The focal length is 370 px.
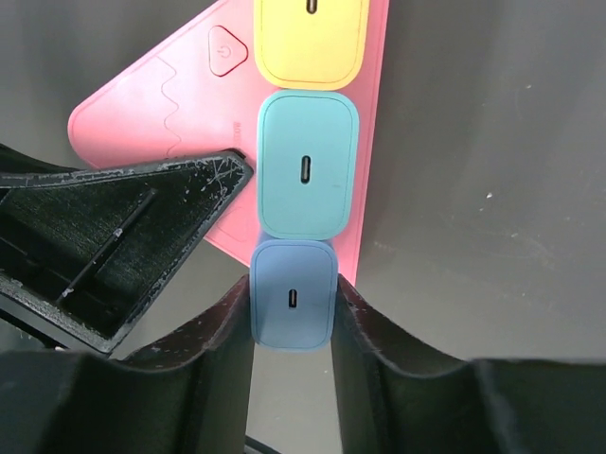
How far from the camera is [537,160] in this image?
0.150 meters

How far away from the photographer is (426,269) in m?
0.182

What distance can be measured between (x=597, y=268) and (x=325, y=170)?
0.427 feet

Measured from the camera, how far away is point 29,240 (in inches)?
4.93

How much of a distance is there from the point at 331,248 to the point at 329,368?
12.6 centimetres

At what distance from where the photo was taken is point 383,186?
0.174 meters

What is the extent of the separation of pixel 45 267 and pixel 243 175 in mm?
75

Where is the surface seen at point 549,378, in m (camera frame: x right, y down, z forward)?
(0.022, 0.013, 0.033)

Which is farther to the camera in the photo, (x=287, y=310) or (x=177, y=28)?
(x=177, y=28)

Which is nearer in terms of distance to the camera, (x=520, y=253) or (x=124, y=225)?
(x=124, y=225)

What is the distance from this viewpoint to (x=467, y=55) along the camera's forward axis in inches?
5.70

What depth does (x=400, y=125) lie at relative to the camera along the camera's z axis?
162mm

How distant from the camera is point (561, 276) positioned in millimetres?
162

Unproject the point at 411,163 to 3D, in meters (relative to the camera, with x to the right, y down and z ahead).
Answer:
(0.049, -0.030, 0.166)

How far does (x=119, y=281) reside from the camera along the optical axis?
131 mm

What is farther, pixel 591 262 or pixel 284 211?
pixel 591 262

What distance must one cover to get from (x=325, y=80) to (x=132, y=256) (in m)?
0.089
